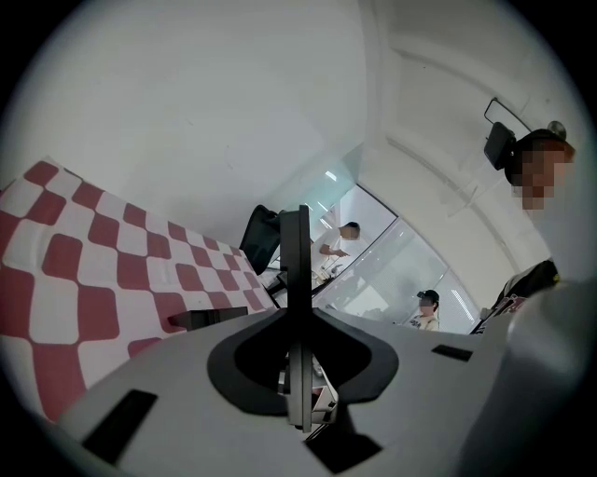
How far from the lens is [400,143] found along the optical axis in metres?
1.950

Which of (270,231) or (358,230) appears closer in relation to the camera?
(270,231)

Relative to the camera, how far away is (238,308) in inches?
9.21

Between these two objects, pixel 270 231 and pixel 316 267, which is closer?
pixel 270 231

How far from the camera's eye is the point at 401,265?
1777 mm

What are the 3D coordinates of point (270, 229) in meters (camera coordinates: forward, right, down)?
(1.167, -0.228, -0.079)

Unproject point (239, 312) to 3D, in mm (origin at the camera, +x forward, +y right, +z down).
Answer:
(231, -108, 136)

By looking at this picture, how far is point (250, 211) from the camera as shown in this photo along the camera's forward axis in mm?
1312

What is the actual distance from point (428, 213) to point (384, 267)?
1.168 metres

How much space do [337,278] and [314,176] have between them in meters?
1.425

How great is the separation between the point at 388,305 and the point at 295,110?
2.478 meters

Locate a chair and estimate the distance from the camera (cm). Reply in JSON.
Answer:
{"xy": [261, 237], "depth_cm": 109.6}

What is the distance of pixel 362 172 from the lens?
221.2 cm

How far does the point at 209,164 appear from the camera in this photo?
0.770 m

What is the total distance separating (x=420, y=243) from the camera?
1.746 metres

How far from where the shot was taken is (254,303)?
449 mm

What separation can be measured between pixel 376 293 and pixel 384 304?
0.211 meters

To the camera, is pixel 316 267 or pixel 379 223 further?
pixel 379 223
